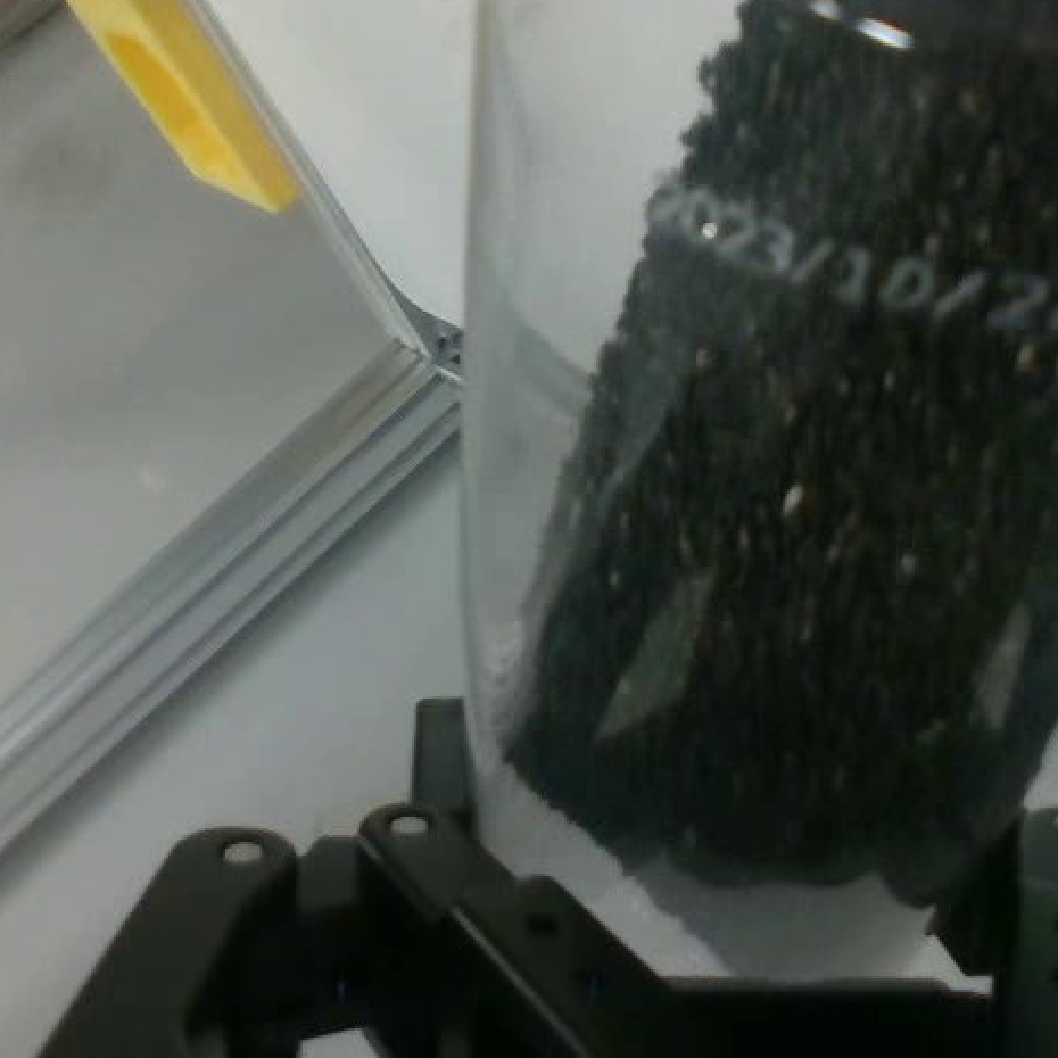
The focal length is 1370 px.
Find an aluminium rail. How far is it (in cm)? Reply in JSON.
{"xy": [169, 626], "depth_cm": 88.8}
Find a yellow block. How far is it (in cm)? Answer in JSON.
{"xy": [183, 80], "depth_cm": 83.4}
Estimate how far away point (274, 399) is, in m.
1.12
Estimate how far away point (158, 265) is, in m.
1.28
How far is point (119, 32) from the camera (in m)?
0.87
